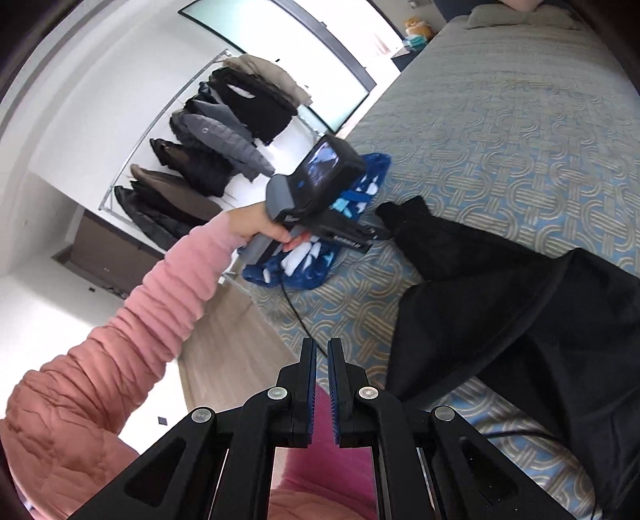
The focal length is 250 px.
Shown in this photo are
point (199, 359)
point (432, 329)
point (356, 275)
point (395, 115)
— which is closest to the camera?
point (432, 329)

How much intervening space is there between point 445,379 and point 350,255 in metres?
0.24

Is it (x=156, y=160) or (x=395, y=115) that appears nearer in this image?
(x=395, y=115)

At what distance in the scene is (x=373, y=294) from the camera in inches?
12.89

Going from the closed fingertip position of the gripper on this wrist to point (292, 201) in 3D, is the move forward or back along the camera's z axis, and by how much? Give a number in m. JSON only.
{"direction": "forward", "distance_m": 0.126}

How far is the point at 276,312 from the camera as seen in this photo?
454 millimetres

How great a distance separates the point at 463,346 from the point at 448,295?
0.06 metres

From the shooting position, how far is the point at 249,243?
312 mm

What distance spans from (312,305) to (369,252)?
0.401 ft

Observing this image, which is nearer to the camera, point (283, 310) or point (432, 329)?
point (432, 329)

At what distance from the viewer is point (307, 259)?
388 millimetres

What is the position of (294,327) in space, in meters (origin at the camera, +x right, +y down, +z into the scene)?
(-0.045, 0.078, 0.399)

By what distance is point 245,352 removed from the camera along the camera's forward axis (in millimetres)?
1722

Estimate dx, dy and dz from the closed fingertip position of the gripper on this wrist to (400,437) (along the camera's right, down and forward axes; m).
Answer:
(0.020, 0.006, -0.075)

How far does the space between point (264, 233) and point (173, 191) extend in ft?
4.78

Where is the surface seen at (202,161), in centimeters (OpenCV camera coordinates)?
(-79.8, -77.9, 138.1)

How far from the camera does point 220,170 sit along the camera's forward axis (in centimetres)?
147.8

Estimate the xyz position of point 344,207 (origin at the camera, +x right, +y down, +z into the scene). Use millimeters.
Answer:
(38, -122, 409)

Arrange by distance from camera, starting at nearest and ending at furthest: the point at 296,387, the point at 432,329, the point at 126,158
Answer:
the point at 296,387
the point at 432,329
the point at 126,158

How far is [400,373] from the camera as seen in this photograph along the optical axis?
23.7cm

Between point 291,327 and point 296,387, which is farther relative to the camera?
point 291,327

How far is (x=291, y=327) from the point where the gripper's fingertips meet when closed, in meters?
0.28

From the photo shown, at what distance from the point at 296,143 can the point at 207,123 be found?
37.20 inches

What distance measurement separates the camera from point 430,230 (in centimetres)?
30.1

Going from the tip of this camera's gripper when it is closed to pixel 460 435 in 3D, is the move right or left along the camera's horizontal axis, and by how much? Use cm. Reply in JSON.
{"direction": "right", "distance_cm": 3.7}

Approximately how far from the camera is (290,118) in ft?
4.83

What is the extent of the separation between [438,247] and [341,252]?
0.546 feet
